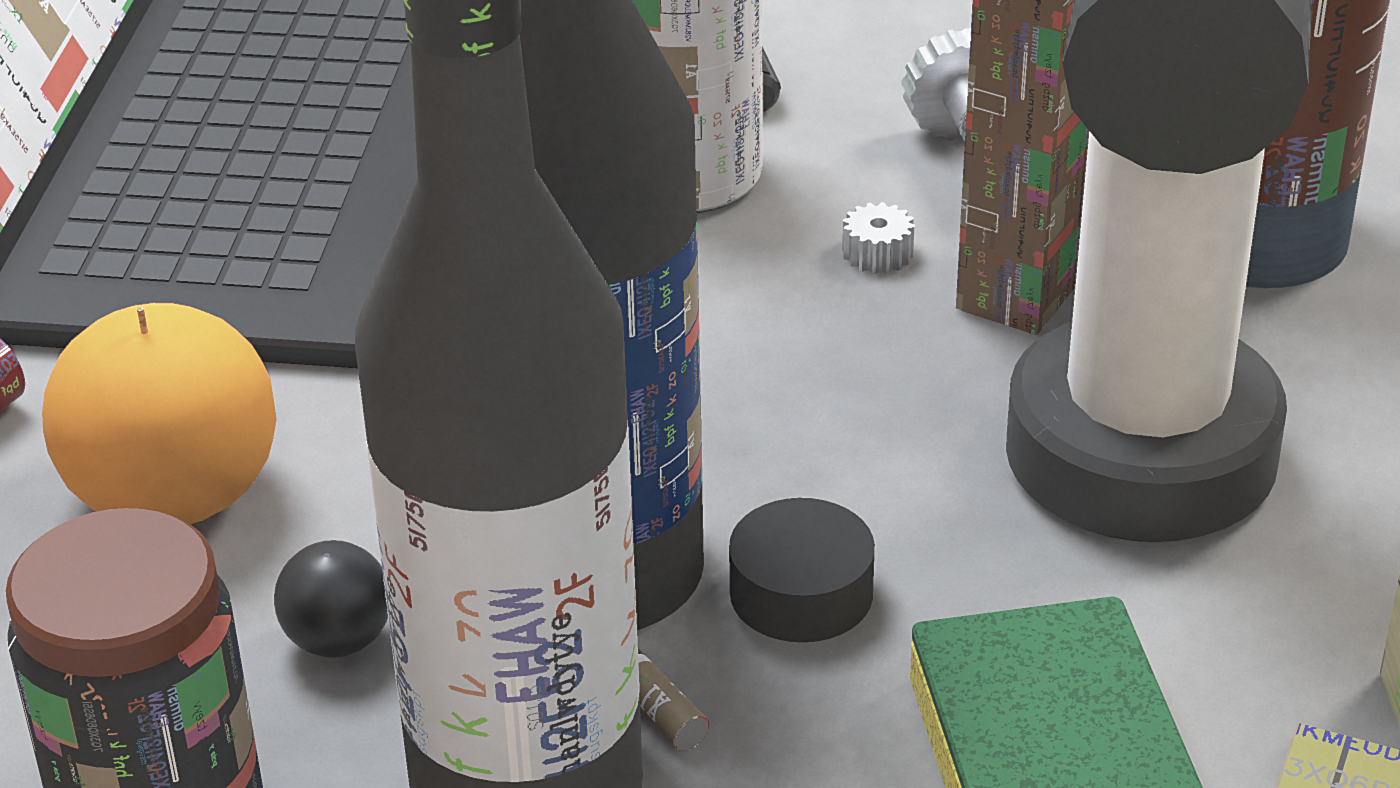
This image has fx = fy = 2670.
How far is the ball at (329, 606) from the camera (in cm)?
89.8
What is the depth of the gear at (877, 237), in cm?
110.6
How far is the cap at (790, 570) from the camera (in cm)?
90.9
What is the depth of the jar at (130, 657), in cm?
77.5
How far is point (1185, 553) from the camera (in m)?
0.95
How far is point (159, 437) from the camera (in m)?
0.92
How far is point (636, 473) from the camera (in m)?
0.88
